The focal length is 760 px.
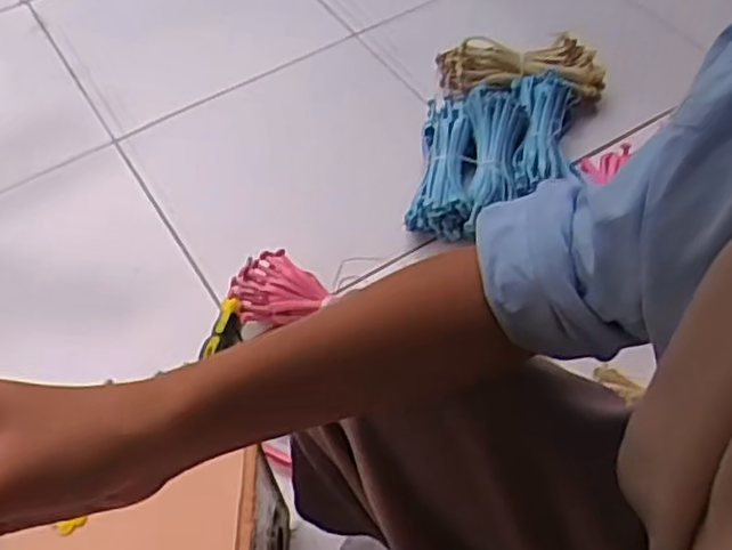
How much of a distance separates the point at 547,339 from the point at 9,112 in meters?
1.189

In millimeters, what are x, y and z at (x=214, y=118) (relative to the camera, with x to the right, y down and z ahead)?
(-213, -221, 1071)

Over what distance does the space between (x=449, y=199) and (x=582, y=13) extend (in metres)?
0.678

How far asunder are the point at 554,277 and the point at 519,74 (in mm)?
725

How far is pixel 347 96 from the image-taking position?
1.132 meters

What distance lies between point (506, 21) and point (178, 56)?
23.60 inches

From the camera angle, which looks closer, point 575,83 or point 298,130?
point 575,83

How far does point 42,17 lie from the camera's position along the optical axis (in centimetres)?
119.6

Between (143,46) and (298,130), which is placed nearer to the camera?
(298,130)

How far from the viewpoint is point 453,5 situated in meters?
1.192

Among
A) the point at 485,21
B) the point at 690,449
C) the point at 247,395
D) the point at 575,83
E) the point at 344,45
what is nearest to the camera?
the point at 690,449

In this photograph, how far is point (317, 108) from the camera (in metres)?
1.128

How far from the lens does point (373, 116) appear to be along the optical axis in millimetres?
1168

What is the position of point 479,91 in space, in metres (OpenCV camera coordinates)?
(0.140, -0.226, 0.936)

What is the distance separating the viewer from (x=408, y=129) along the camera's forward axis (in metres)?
1.206

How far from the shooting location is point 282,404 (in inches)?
12.47

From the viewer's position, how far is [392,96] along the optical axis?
115.8cm

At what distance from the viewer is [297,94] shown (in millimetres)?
1104

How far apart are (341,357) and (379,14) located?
4.968ft

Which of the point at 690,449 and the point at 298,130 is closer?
the point at 690,449

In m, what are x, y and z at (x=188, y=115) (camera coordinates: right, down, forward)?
(-0.246, -0.220, 1.053)

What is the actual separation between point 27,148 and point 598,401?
1203 millimetres

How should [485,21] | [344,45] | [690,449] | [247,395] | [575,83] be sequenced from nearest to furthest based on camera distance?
[690,449] < [247,395] < [575,83] < [344,45] < [485,21]
